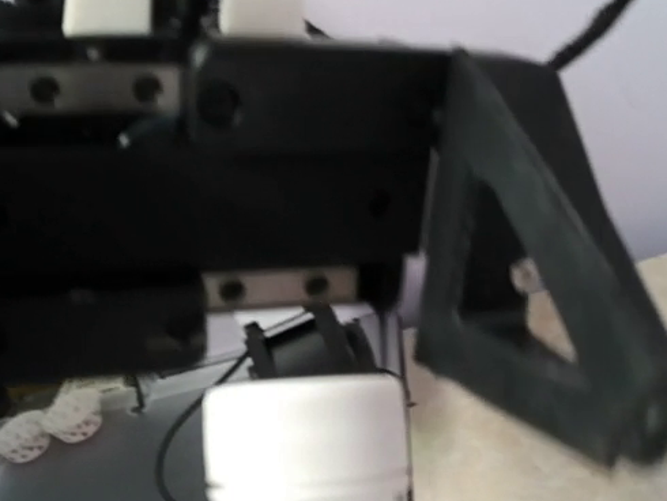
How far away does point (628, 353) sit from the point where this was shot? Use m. About 0.085m
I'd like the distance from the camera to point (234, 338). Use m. About 0.786m
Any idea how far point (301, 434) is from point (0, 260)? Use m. About 0.082m
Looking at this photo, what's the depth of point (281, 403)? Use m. About 0.077m
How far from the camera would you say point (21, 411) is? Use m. About 0.812m
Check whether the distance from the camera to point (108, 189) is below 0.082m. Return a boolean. False
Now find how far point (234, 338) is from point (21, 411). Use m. About 0.298m
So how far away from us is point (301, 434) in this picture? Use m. About 0.075m
